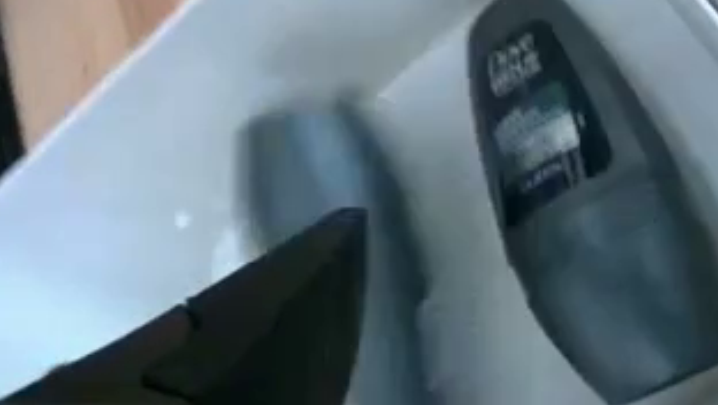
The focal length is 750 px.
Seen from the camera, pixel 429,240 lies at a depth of 23 cm.
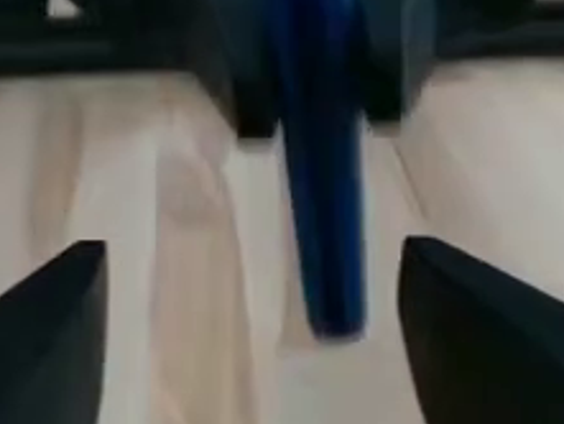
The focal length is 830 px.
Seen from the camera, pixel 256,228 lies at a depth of 43 cm.
